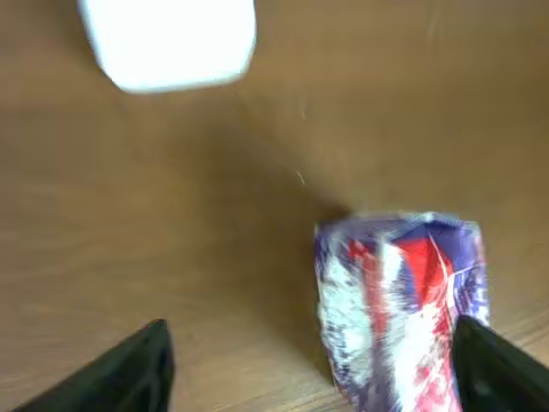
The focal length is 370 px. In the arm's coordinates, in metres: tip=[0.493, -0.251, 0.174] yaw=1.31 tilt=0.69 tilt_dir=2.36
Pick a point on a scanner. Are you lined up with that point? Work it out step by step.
Scanner: at (169, 42)
Where the gripper would land if lowered straight down: (215, 284)
Offset right in the image ≈ -0.039 m
Offset up in the image ≈ 0.142 m
Image right, in the arm's axes = (cos(yaw), sin(yaw)) = (cos(1.31), sin(1.31)) = (0.258, 0.966)
Image up, in the arm's axes = (-sin(yaw), cos(yaw)) = (-0.966, 0.258)
Move = offset right × image right + offset up × image up = -0.039 × (0.258, 0.966) + 0.142 × (-0.966, 0.258) = (-0.147, -0.001) m
Goal = tip + move = (0.493, -0.251) + (-0.147, -0.001) = (0.346, -0.252) m
Length of the move = √((-0.147)² + (-0.001)²) = 0.147 m
Lined up (within 0.02 m)? 0.147 ≥ 0.02, so no
